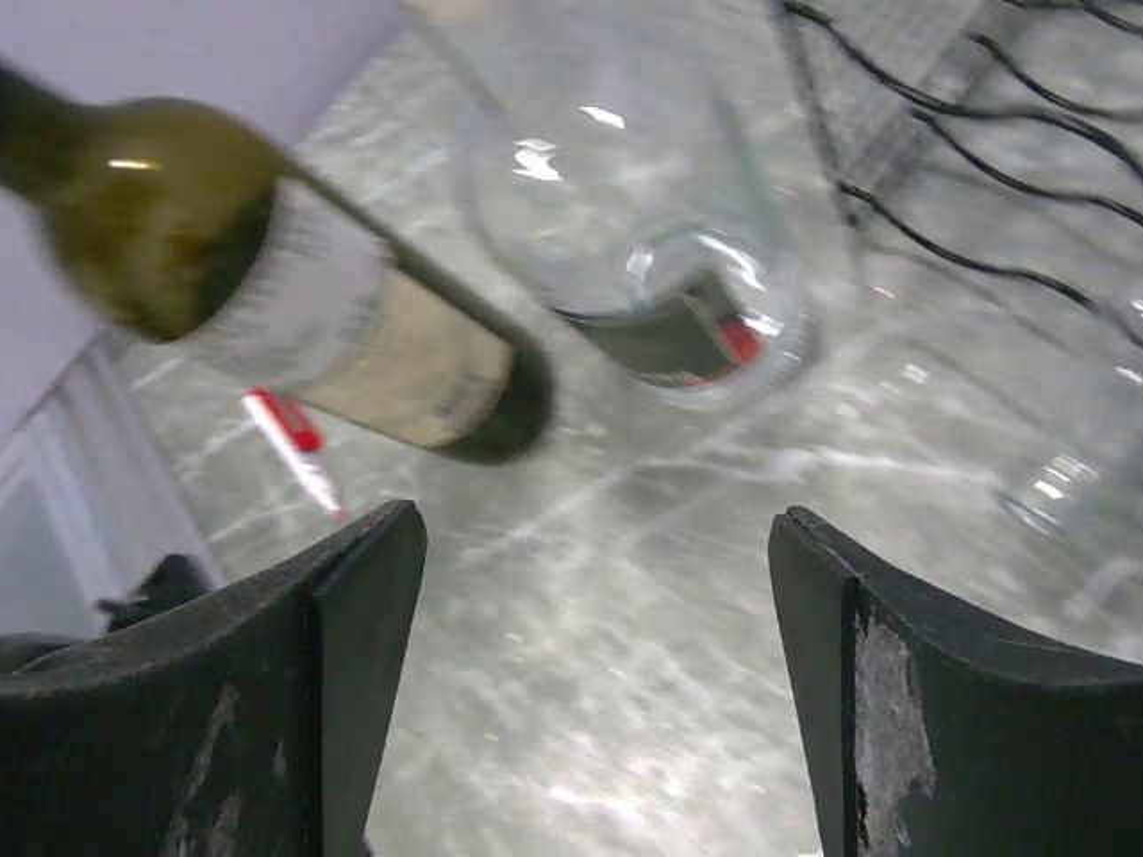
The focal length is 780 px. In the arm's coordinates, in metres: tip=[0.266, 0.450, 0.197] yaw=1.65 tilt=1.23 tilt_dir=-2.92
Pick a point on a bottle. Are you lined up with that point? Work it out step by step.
Bottle: pixel (209, 245)
Where the gripper would land if lowered vertically: (792, 608)
Error right in the picture ≈ -0.117 m
Error up in the picture ≈ 0.086 m
Picture right, in the arm's axes = (cos(yaw), sin(yaw)) = (cos(1.65), sin(1.65)) = (-0.079, 0.997)
Picture up, in the arm's axes = (-sin(yaw), cos(yaw)) = (-0.997, -0.079)
Move = error right × picture right + error up × picture up = -0.117 × (-0.079, 0.997) + 0.086 × (-0.997, -0.079) = (-0.076, -0.123) m
New position = tip + move = (0.266, 0.450) + (-0.076, -0.123) = (0.190, 0.327) m
Length of the move = √((-0.076)² + (-0.123)²) = 0.145 m
Lined up (within 0.02 m)? 0.145 ≥ 0.02, so no
